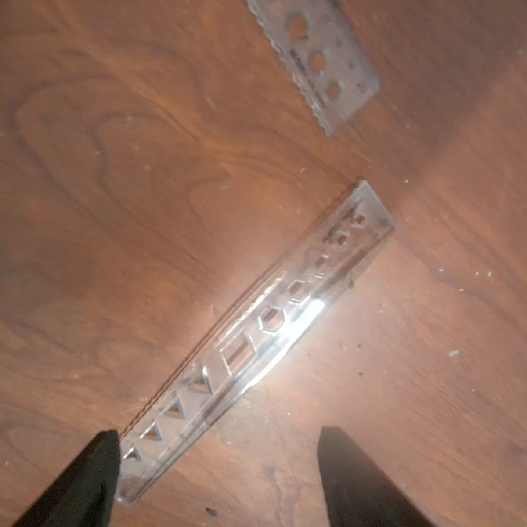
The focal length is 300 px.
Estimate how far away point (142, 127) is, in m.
0.13
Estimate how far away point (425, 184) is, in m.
0.15
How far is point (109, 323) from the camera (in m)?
0.15
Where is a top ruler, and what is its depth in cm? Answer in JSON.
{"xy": [308, 31], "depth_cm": 12.7}
